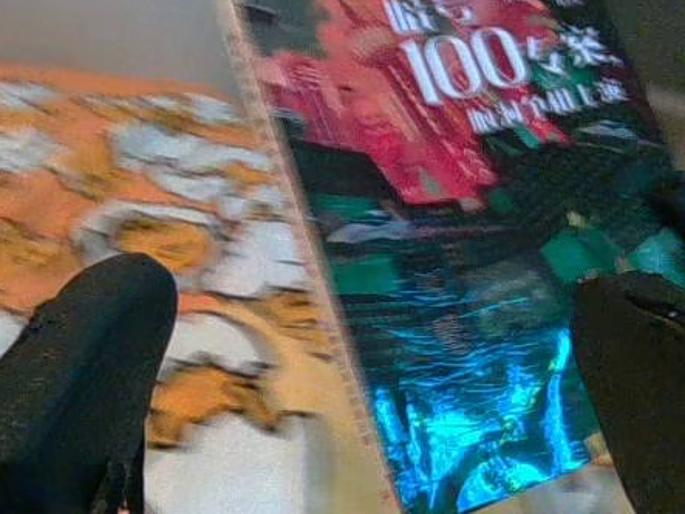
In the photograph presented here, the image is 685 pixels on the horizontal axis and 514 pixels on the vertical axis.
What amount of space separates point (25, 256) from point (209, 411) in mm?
266

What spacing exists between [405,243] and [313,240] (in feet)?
0.096

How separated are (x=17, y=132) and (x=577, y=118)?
81.5 centimetres

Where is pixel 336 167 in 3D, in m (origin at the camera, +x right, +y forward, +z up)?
(-0.002, 0.200, 0.028)

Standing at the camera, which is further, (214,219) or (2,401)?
(214,219)

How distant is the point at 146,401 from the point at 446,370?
0.377 feet

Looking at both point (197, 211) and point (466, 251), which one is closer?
point (466, 251)

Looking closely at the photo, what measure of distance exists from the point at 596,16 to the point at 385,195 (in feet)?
0.368

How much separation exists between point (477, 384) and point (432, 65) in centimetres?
10.7

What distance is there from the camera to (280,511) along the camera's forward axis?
36.6 centimetres

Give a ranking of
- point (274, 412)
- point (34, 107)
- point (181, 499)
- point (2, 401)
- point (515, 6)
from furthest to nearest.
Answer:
point (34, 107) → point (274, 412) → point (181, 499) → point (515, 6) → point (2, 401)

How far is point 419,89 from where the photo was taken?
21.3 cm

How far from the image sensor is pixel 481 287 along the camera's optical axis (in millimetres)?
200

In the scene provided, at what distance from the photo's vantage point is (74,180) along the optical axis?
29.19 inches

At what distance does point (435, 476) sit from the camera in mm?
179

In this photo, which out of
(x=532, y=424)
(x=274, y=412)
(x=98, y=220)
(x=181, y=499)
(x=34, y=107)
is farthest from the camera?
(x=34, y=107)

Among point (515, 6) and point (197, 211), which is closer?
point (515, 6)

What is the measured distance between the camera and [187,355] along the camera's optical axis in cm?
47.6

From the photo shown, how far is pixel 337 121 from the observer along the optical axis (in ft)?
0.668

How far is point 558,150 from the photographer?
22.1 centimetres

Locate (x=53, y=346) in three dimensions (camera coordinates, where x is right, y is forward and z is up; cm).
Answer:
(-3.3, 7.0, -1.0)

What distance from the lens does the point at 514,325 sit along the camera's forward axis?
0.650 ft

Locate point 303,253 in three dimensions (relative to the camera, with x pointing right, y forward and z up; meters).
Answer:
(-0.012, 0.197, 0.001)
